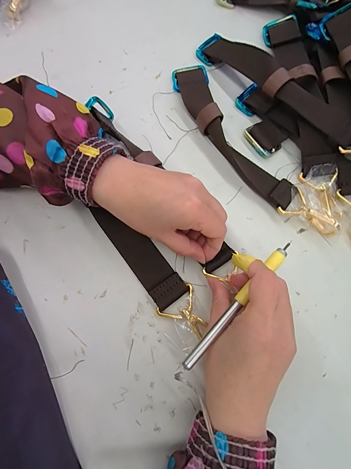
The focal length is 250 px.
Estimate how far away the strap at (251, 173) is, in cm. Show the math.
Edge pixels: (172, 87), (341, 214)
Actual size: about 24.0 cm
Size in pixels = sqrt((341 - 172)^2 + (214 - 87)^2) = 211 px
Depth = focal length * actual size / size in pixels = 250 * 24.0 / 211 = 28.4 cm
